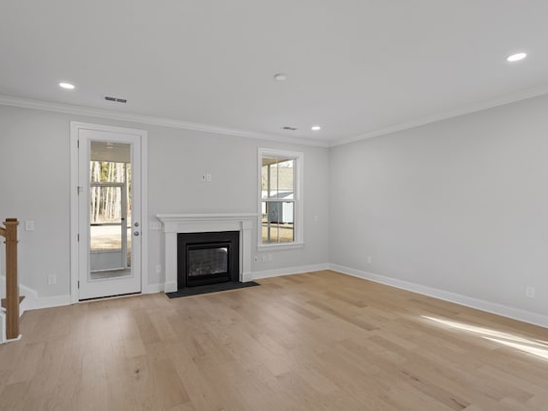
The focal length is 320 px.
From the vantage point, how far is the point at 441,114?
4.45 m

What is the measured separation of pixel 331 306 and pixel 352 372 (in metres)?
1.67

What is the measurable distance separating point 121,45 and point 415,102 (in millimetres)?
3361

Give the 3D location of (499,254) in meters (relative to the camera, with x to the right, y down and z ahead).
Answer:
(2.78, 0.61, 3.86)

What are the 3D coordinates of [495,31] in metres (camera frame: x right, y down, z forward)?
(1.67, -1.31, 2.36)

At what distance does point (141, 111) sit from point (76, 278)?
2.43m

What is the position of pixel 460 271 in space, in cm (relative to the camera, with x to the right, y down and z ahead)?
(254, 90, 427)

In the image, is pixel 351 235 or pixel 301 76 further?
pixel 351 235

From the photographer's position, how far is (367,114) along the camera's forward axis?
4563 millimetres

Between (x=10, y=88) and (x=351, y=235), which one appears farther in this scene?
(x=351, y=235)

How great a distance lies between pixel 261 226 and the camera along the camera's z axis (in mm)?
5877

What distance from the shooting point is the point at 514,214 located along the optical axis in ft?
12.2

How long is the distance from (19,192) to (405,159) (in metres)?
5.41

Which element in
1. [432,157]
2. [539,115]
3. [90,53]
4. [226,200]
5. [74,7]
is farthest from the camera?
[226,200]

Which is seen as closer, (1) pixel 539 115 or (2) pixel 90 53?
(2) pixel 90 53

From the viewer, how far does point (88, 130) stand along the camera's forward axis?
173 inches

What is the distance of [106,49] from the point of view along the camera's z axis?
274 centimetres

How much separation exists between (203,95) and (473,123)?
3480mm

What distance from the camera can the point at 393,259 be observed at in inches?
207

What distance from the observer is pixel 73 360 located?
2754 mm

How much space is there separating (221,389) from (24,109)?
163 inches

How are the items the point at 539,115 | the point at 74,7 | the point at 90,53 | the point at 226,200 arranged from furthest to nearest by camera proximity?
1. the point at 226,200
2. the point at 539,115
3. the point at 90,53
4. the point at 74,7

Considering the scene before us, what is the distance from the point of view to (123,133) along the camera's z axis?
4.64m
